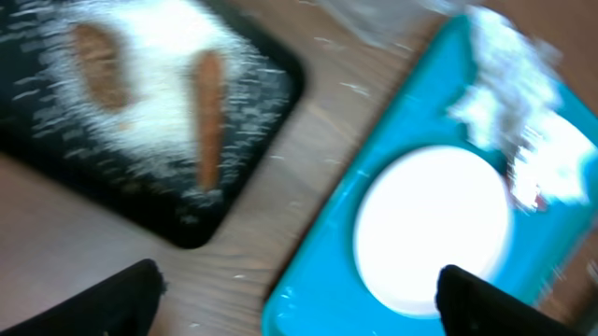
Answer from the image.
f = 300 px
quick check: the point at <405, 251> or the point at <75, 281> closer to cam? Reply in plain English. The nearer one is the point at <75, 281>.
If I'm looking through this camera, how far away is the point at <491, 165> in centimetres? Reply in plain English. Roughly 34.5 cm.
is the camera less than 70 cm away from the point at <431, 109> Yep.
